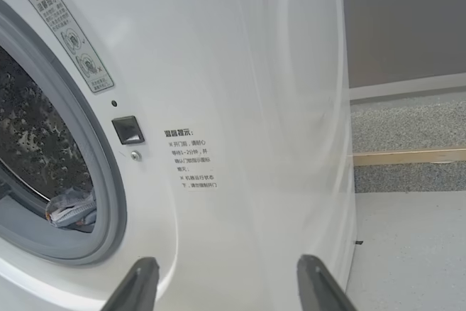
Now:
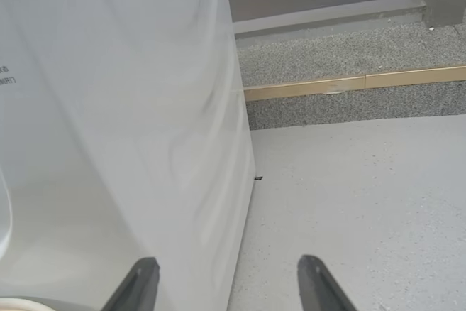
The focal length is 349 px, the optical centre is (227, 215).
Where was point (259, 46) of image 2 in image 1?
[361, 113]
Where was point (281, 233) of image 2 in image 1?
[384, 303]
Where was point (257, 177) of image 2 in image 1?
[358, 242]
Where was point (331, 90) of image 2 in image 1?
[438, 159]
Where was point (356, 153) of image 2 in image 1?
out of view
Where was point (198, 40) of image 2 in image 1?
[327, 127]
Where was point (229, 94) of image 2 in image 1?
[343, 168]
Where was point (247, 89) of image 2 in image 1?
[351, 155]
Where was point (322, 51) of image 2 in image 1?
[428, 120]
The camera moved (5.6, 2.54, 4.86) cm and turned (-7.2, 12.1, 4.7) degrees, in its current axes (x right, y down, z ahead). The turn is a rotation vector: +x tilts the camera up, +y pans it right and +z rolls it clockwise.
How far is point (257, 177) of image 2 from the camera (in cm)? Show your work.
Match in image 1: (358, 242)
Lens distortion: small
With the camera's turn undone = (358, 242) rotated by (7.2, -12.1, -4.7) degrees = (279, 190)
Shift in x = 279 − 257 = 22 px
Pixels from centre = 279 − 227 = 52 px
Depth = (focal length × move right − pixels from centre × move ahead) / shift = (349 × 5.6 − 52 × 4.86) / 22 = (1954.4 − 252.72) / 22 = 1701.68 / 22 = 77.3 cm
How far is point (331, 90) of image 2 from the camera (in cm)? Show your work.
Match in image 1: (438, 159)
Lens distortion: small
With the camera's turn undone = (438, 159) rotated by (7.2, -12.1, -4.7) degrees = (346, 107)
Shift in y = 107 − 90 = 17 px
Pixels from centre = 107 − 215 = -108 px
Depth = (focal length × move down − pixels from centre × move ahead) / shift = (349 × 2.54 − (-108) × 4.86) / 17 = (886.46 − (-524.88)) / 17 = 1411.34 / 17 = 83.0 cm
